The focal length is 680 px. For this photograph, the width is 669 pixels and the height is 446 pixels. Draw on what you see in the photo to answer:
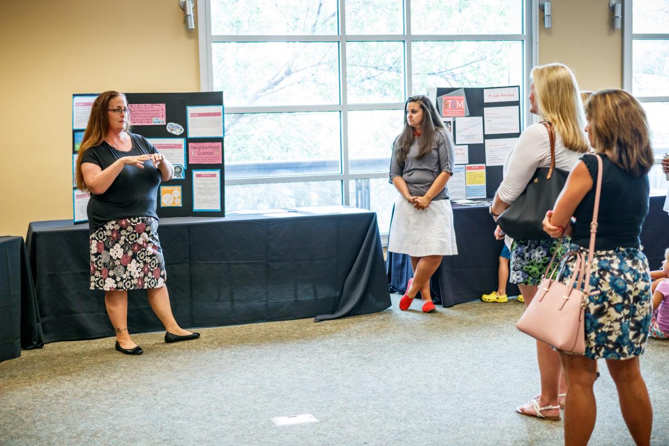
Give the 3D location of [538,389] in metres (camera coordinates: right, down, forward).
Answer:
(0.94, 0.77, 3.15)

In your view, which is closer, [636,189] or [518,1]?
[636,189]

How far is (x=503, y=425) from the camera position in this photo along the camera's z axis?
273 cm

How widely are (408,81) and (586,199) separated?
4.05m

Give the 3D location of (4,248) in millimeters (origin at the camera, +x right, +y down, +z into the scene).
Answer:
(-1786, 137, 3703)

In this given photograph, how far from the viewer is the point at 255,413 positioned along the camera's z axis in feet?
9.59

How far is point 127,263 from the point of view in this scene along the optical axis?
12.5ft

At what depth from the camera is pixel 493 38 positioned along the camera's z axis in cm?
611

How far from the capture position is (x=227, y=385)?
10.9 ft

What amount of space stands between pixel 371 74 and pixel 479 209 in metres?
1.66

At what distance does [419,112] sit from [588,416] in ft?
9.25

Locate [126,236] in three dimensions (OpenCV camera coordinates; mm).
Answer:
(-1152, 76, 3799)

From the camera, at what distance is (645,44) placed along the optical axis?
21.2 ft

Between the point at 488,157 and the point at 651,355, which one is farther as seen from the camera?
the point at 488,157

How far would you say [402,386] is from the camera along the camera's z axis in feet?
10.6

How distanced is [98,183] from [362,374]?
5.60 ft

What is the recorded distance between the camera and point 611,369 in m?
2.13

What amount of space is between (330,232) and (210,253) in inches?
31.7

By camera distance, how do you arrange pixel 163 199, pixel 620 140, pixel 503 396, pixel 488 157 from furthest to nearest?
1. pixel 488 157
2. pixel 163 199
3. pixel 503 396
4. pixel 620 140

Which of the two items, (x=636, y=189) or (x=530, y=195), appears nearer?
(x=636, y=189)

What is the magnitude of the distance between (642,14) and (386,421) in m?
5.30

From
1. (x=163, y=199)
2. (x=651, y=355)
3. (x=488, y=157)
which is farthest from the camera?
(x=488, y=157)

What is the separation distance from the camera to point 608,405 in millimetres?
2918
